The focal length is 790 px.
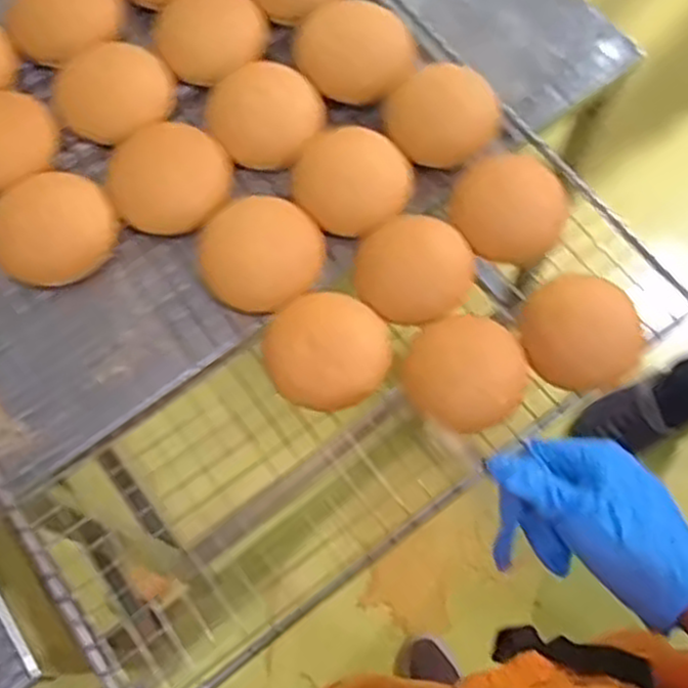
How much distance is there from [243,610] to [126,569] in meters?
0.089

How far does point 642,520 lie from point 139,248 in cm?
44.8

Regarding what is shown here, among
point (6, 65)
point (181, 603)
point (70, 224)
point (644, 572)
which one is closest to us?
point (644, 572)

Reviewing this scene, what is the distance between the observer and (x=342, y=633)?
1406 mm

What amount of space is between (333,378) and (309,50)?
0.975 ft

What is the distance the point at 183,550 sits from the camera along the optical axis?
57.6 cm

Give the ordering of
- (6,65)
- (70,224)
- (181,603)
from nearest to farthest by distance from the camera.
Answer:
1. (181,603)
2. (70,224)
3. (6,65)

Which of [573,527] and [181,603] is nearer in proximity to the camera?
[573,527]

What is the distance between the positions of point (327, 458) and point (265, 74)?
322 mm

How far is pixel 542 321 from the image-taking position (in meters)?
0.590

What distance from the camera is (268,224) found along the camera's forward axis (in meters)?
0.645

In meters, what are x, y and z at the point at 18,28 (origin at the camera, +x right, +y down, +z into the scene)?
(-0.298, -0.290, 0.727)

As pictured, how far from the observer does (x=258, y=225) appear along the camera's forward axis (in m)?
0.645

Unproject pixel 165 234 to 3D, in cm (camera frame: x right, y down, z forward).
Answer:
(-15.0, -9.2, 66.8)

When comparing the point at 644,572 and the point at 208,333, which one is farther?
the point at 208,333

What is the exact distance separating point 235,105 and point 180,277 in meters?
0.151

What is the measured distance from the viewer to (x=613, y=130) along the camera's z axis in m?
1.991

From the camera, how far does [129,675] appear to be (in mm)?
555

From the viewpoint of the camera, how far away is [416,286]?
0.630 meters

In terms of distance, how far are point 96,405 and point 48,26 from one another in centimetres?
35.8

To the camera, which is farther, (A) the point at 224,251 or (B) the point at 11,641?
(A) the point at 224,251

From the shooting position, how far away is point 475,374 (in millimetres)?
591

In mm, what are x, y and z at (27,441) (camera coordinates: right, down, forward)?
(-245, 75, 621)
